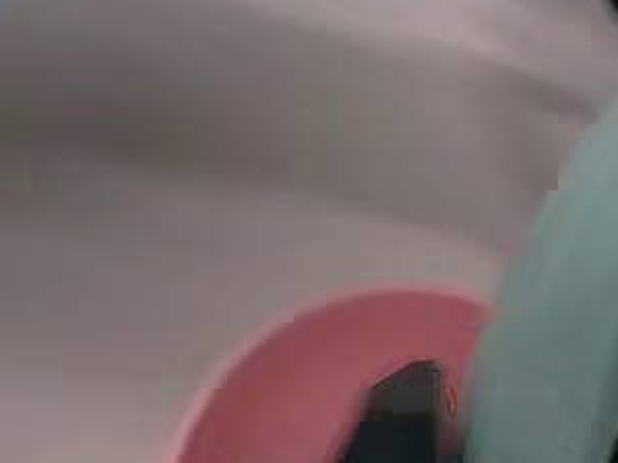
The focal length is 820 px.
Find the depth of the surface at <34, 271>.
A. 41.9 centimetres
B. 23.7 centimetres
B.
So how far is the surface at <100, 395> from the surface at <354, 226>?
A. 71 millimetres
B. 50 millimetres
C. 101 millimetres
C.
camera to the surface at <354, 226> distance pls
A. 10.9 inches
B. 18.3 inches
A.
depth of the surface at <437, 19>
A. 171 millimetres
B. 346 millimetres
B.
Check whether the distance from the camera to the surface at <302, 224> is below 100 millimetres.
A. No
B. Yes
A.
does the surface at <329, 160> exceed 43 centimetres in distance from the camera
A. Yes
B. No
B.
